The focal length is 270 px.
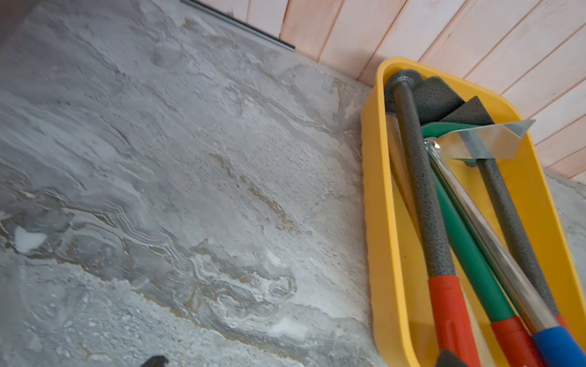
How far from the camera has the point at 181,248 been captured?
0.25 m

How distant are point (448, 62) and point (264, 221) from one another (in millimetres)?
347

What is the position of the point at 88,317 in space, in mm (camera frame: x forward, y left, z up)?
(206, 159, -98)

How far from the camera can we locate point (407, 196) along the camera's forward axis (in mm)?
291

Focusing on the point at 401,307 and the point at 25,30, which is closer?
the point at 401,307

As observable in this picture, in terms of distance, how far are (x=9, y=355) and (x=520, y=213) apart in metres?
0.54

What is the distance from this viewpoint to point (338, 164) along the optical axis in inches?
13.56

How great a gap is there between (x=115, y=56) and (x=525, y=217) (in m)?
0.53

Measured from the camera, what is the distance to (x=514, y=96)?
16.65 inches

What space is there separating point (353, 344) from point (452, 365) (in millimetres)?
204

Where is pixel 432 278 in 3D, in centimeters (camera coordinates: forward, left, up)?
(22.2, -11.9, -7.6)

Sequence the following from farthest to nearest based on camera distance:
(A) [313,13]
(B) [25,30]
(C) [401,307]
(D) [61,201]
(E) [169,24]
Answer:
1. (A) [313,13]
2. (E) [169,24]
3. (B) [25,30]
4. (D) [61,201]
5. (C) [401,307]

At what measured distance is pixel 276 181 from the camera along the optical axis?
30.8 cm

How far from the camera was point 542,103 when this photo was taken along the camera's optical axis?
42.3 cm

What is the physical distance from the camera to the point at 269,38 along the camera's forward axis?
1.330ft

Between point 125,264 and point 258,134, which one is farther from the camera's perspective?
point 258,134

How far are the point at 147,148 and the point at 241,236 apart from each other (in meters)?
0.12

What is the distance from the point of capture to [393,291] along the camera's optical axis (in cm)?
22.0

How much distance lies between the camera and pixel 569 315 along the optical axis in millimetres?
280

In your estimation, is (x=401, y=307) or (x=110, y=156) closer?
(x=401, y=307)

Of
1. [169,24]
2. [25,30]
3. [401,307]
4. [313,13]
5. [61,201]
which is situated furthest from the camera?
[313,13]

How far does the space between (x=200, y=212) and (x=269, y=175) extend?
8.4 cm

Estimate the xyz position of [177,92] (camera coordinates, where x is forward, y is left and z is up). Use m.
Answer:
(0.318, 0.130, 0.094)
